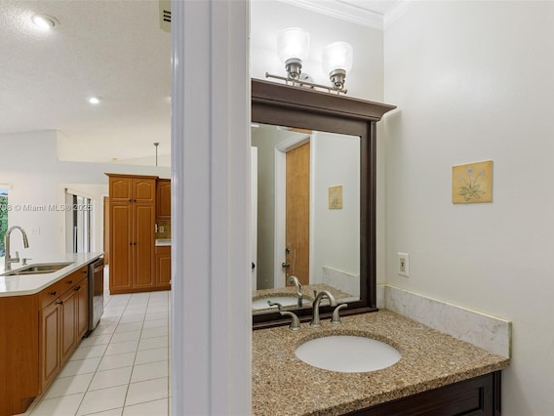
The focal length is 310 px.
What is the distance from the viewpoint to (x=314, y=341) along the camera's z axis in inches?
52.1

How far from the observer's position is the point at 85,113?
4.58 m

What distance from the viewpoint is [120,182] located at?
5.37 metres

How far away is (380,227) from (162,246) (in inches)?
191

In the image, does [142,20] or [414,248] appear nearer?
[414,248]

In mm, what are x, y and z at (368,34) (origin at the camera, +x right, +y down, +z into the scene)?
(485, -919, 1637)

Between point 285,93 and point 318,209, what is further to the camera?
point 318,209

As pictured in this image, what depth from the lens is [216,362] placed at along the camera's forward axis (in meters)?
0.45

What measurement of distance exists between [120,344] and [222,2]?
3.64m

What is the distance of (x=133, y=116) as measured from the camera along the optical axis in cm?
488

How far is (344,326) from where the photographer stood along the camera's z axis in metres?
1.39

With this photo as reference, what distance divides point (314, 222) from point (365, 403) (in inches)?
34.7

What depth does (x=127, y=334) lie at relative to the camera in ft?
11.6

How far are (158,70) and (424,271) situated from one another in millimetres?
3362

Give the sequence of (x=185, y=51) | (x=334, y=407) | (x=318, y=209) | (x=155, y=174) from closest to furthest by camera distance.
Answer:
(x=185, y=51)
(x=334, y=407)
(x=318, y=209)
(x=155, y=174)

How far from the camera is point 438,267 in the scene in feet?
4.45

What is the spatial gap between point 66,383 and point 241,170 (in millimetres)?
2982

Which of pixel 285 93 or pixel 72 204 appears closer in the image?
pixel 285 93

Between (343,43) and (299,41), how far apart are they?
0.23 m

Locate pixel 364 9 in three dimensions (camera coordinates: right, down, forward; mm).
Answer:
(447, -1016, 1577)

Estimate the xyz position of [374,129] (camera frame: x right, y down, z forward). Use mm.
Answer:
(500, -404, 1587)

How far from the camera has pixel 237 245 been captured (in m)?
0.47

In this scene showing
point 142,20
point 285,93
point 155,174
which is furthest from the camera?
point 155,174
